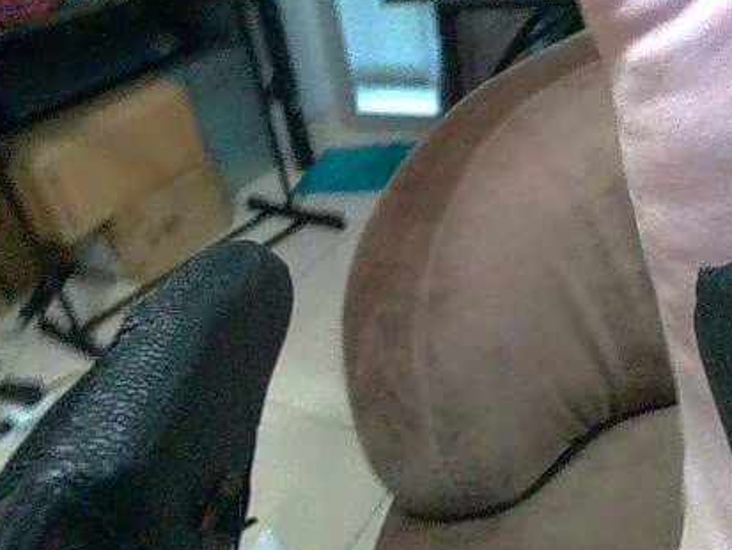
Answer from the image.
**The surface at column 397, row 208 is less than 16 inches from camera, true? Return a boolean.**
false

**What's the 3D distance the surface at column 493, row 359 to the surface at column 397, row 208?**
14.7 centimeters

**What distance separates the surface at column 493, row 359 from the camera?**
58.9 centimeters

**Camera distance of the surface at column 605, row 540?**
56.8 centimeters

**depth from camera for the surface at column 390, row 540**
65.0 centimeters

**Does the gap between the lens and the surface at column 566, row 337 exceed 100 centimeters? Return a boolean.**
false

